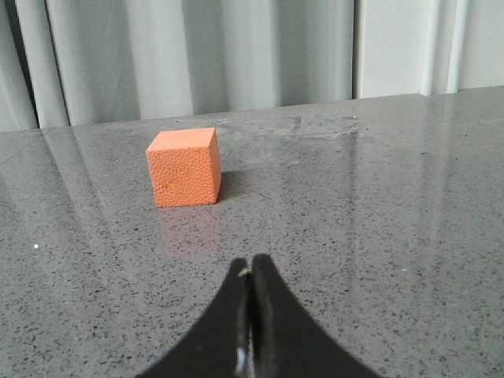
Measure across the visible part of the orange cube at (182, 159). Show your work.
Real size ≈ 7.9 cm
Endpoints: (181, 130), (186, 205)
Size in pixels = √((186 − 181)² + (205 − 130)²) = 75 px
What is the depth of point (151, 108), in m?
0.725
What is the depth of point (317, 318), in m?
0.229
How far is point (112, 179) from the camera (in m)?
0.465
